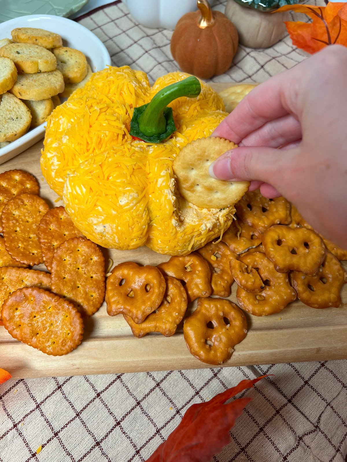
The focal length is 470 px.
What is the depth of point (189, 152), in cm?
29.0
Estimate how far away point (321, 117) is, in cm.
22.5
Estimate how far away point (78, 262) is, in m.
0.33
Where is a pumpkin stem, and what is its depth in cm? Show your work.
Location: (159, 112)
Edge pixels: (136, 137), (195, 77)
Size in the image = √((195 − 136)² + (137 − 77)²) = 84 px
Actual size ≈ 5.3 cm
Depth = focal length × actual size ÷ size in the image = 470 × 5.3 ÷ 84 = 29.7 cm
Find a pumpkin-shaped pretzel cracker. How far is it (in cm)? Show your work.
Location: (214, 330)
Edge pixels: (199, 359), (230, 301)
Size in the image = √((230 − 199)² + (359 − 301)²) = 66 px
Actual size ≈ 4.4 cm
Depth = focal length × actual size ÷ size in the image = 470 × 4.4 ÷ 66 = 31.3 cm
